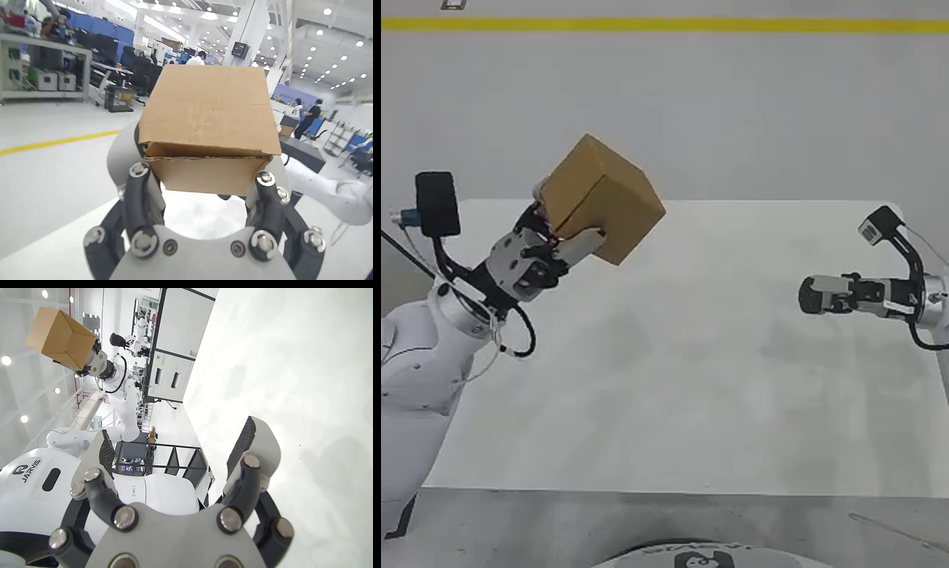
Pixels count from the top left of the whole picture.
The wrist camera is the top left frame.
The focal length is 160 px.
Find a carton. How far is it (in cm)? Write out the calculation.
Location: (209, 118)
Endpoints: (138, 128), (277, 132)
Size in pixels = √((277 − 138)² + (132 − 128)²) = 139 px
True size ≈ 7.8 cm
Depth = focal length × true size / size in pixels = 160 × 7.8 / 139 = 9.0 cm
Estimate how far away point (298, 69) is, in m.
7.466
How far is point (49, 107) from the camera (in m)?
2.232
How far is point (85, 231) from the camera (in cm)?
42.4
